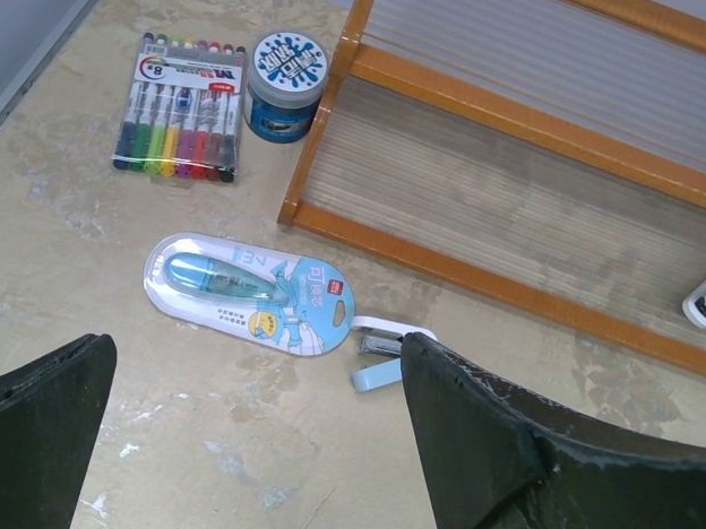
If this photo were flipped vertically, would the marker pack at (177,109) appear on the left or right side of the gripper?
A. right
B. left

B.

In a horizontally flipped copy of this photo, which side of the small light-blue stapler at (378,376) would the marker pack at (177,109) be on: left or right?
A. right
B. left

A.

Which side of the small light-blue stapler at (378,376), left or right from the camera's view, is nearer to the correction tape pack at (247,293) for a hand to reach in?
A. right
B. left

B.

